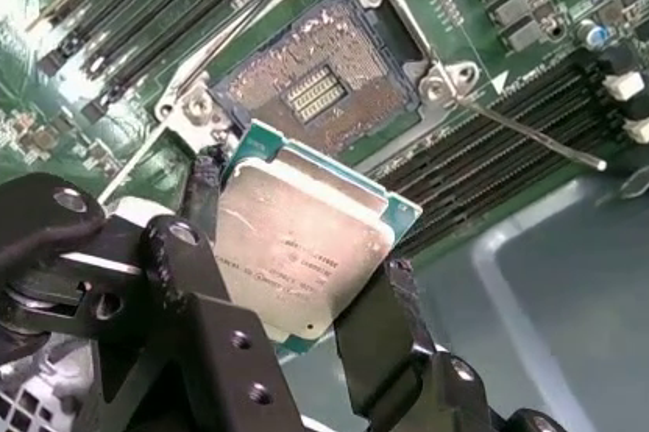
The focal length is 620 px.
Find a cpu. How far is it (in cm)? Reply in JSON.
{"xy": [301, 239], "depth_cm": 14.6}
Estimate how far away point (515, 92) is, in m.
0.224
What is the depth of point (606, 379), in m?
0.183
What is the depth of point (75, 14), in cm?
20.7
